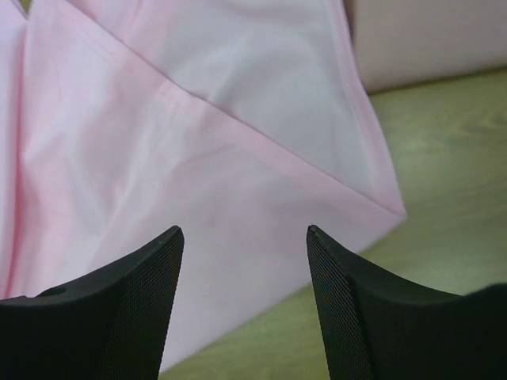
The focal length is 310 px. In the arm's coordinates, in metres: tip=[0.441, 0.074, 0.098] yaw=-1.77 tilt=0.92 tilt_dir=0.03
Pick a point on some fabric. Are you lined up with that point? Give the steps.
Fabric: pixel (410, 41)
Where the gripper would land if lowered vertically: (279, 219)
Offset right in the picture ≈ 0.084 m
Offset up in the picture ≈ 0.105 m
Picture right, in the arm's axes = (cos(yaw), sin(yaw)) = (cos(-1.77), sin(-1.77)) = (-0.198, -0.980)
Picture up, in the arm's axes = (-sin(yaw), cos(yaw)) = (0.980, -0.198)
Move = offset right × picture right + offset up × picture up = 0.084 × (-0.198, -0.980) + 0.105 × (0.980, -0.198) = (0.086, -0.103) m
New position = tip + move = (0.441, 0.074) + (0.086, -0.103) = (0.527, -0.029) m
Distance to move = √(0.086² + (-0.103)²) = 0.134 m
Lined up (within 0.02 m)? 0.134 ≥ 0.02, so no
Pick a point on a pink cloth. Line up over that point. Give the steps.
Pink cloth: pixel (263, 146)
Where the gripper would land if lowered vertically: (279, 219)
Offset right in the picture ≈ -0.011 m
Offset up in the picture ≈ 0.054 m
Picture right, in the arm's axes = (cos(yaw), sin(yaw)) = (cos(-1.77), sin(-1.77)) = (-0.198, -0.980)
Picture up, in the arm's axes = (-sin(yaw), cos(yaw)) = (0.980, -0.198)
Move = offset right × picture right + offset up × picture up = -0.011 × (-0.198, -0.980) + 0.054 × (0.980, -0.198) = (0.055, 0.000) m
New position = tip + move = (0.441, 0.074) + (0.055, 0.000) = (0.496, 0.074) m
Distance to move = √(0.055² + 0.000²) = 0.055 m
Lined up before the move (within 0.02 m)? 0.055 ≥ 0.02, so no
